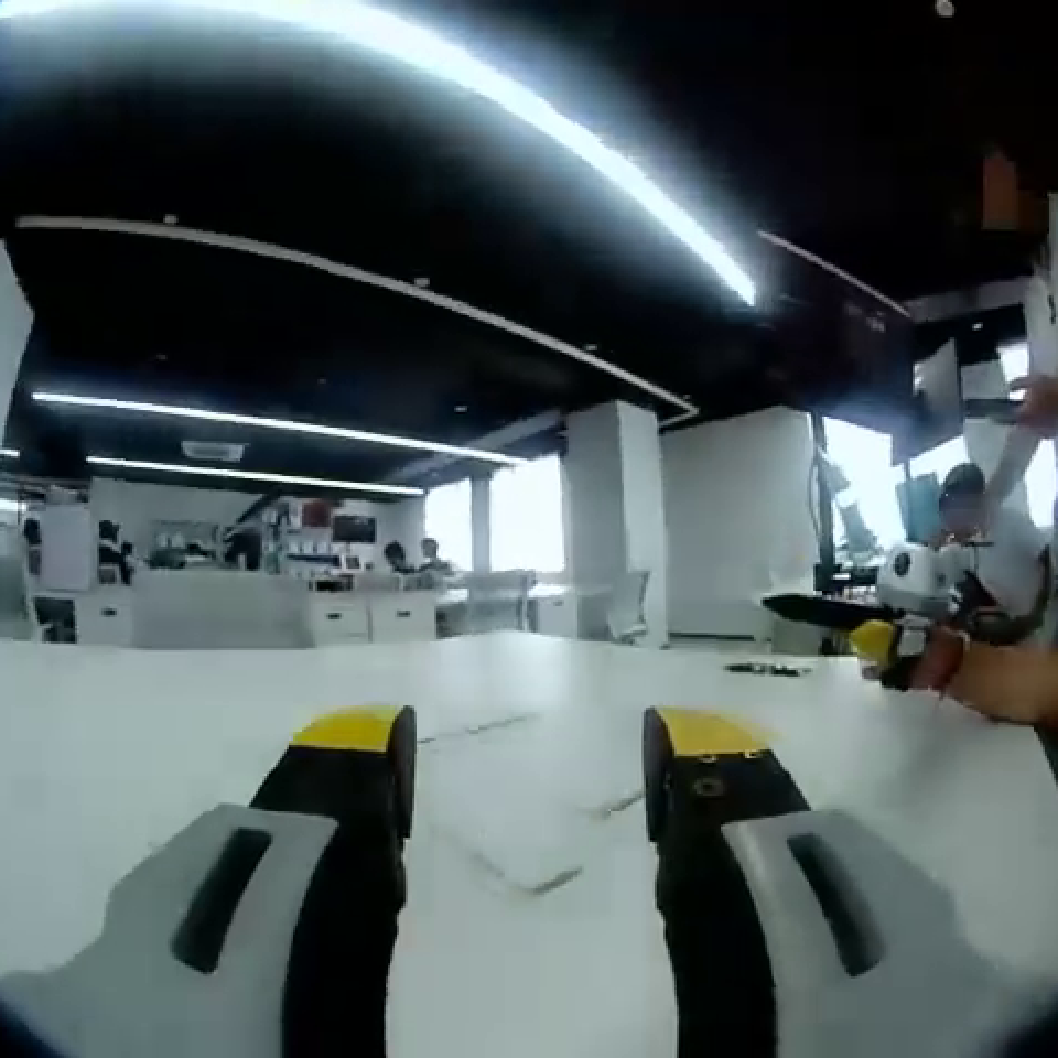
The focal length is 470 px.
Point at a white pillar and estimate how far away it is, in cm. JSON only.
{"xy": [616, 512], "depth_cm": 427.1}
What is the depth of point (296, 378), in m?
3.652
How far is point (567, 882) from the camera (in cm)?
21.8
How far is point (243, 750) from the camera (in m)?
0.378
